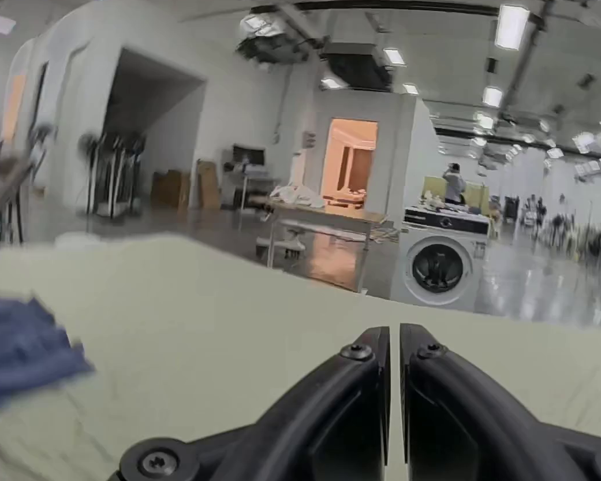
- How far are the spot at <167, 28> and the spot at <137, 207> from each other?
A) 2.9 m B) 5.1 m C) 1.6 m
- A
- What's the distance to the spot at <564, 223> from the camera position?
A) 6.3 m B) 2.1 m C) 3.6 m D) 11.0 m
- A
- Give the range difference of the spot at <167, 28> relative to the spot at <211, 398>.
A) 8.0 m B) 3.9 m
- B
